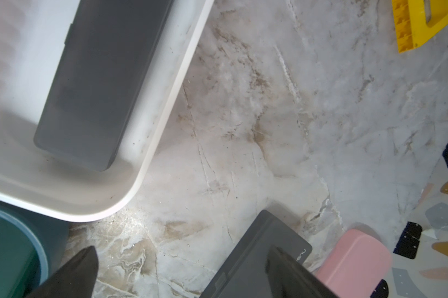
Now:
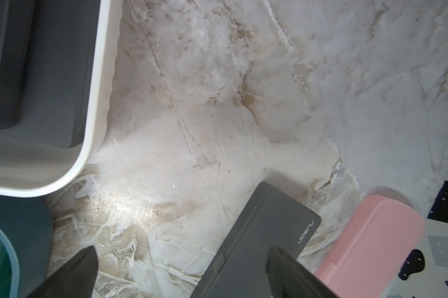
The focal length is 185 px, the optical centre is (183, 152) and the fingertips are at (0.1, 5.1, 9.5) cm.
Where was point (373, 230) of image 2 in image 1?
[352, 260]
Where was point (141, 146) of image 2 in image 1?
[162, 167]
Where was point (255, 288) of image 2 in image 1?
out of view
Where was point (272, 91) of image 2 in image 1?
[280, 133]
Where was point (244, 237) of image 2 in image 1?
[247, 259]
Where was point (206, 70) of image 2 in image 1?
[227, 108]
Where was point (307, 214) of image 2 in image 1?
[300, 242]
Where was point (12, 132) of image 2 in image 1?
[54, 149]
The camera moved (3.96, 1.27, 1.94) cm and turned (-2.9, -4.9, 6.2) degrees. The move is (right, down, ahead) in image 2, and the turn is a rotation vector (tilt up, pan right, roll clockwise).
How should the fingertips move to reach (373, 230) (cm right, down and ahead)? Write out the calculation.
Same point in image 1: (352, 260)
Lens distortion: small, but non-square pixels can throw off triangulation
Depth by eye ≈ 21.3 cm
Right of the camera ≈ 22.1 cm
Down from the camera ≈ 8.4 cm
From the fingertips = (right, down, depth) − fingertips = (22.1, 8.4, 21.3) − (0.1, 5.1, 9.5) = (22.0, 3.3, 11.8) cm
Would closing now pinch that exact spot? no
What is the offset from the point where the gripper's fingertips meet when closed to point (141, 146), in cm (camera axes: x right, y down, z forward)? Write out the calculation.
Same point in image 1: (162, 167)
Lens distortion: small
Corrected for the turn = (162, 167) rotated by (2.9, 4.9, -6.2) degrees = (179, 159)
Disparity in x = 179 − 141 = 38 px
Pixels from centre = 179 − 183 = -4 px
Depth = (focal length × move right − pixels from centre × move ahead) ÷ disparity = (185 × 3.96 − (-4) × 1.94) ÷ 38 = (732.6 − (-7.76)) ÷ 38 = 740.36 ÷ 38 = 19.5 cm
Right of the camera = (x − centre x) × depth ÷ focal length = (141 − 183) × 19.5 ÷ 185 = -4.4 cm
Down from the camera = (y − centre y) × depth ÷ focal length = (146 − 152) × 19.5 ÷ 185 = -0.6 cm
From the fingertips = (right, down, depth) − fingertips = (-4.4, -0.6, 19.5) − (0.1, 5.1, 9.5) = (-4.5, -5.7, 10.0) cm
Would closing now pinch that exact spot? no
